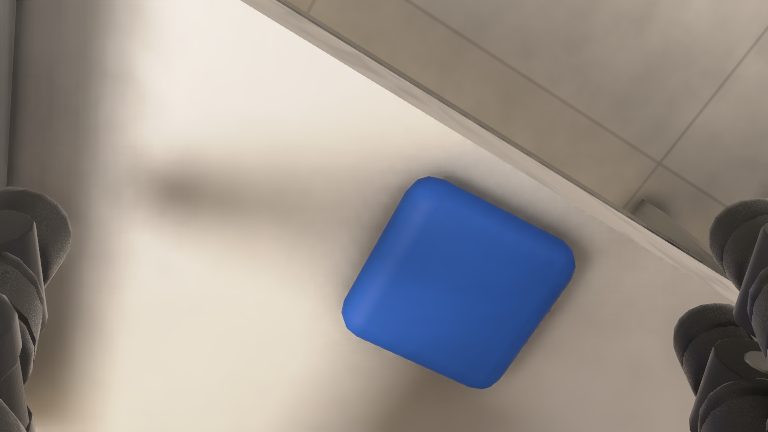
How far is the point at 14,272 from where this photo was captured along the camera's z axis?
113 mm

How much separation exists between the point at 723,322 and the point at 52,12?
0.201 metres

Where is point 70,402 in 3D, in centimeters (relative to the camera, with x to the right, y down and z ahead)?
(-11.7, 6.9, 22.0)

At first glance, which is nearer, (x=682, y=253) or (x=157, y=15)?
(x=157, y=15)

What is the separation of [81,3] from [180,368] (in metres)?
0.125

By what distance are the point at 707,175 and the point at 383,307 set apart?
0.949m

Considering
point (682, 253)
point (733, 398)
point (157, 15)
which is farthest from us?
point (682, 253)

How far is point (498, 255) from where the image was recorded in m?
0.178

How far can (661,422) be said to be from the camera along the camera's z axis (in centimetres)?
22.2

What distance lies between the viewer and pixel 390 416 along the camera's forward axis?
0.221 metres

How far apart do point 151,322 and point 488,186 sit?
0.412ft

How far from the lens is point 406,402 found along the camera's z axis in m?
0.219

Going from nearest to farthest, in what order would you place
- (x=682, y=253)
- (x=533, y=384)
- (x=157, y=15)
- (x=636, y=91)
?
(x=157, y=15), (x=533, y=384), (x=682, y=253), (x=636, y=91)

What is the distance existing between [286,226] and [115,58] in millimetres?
72

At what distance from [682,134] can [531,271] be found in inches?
34.97

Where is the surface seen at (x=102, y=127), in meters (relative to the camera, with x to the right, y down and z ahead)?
(-0.087, -0.027, 0.183)

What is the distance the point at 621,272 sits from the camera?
20.0 cm

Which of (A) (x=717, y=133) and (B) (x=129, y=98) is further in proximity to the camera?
(A) (x=717, y=133)

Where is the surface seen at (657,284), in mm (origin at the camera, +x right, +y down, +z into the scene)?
(93, 23, 201)

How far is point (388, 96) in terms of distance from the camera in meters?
0.179

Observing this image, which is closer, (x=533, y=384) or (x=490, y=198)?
(x=490, y=198)

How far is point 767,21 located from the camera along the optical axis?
88.1cm

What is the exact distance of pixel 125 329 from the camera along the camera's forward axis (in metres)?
0.209
